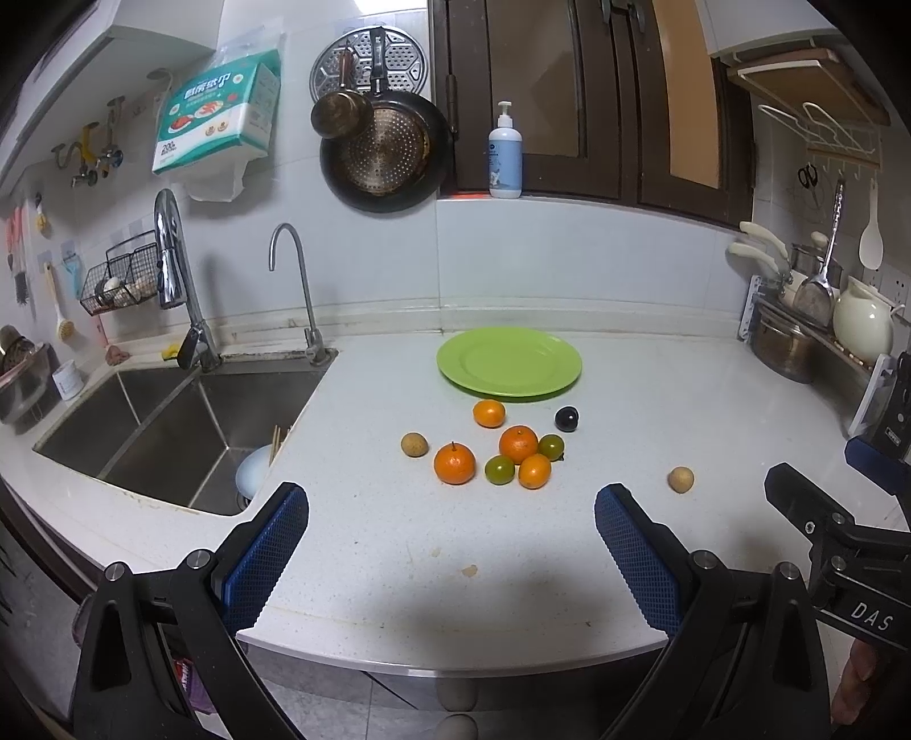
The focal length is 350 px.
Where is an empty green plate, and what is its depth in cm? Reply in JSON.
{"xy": [510, 362], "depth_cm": 53.3}
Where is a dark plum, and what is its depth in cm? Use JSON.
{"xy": [567, 419], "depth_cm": 38.4}
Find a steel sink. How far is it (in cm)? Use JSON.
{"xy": [171, 433], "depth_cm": 51.2}
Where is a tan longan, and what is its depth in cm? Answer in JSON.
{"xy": [414, 444], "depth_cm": 36.1}
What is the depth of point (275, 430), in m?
0.631
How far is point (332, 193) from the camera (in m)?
0.530
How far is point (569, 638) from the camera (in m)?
0.193
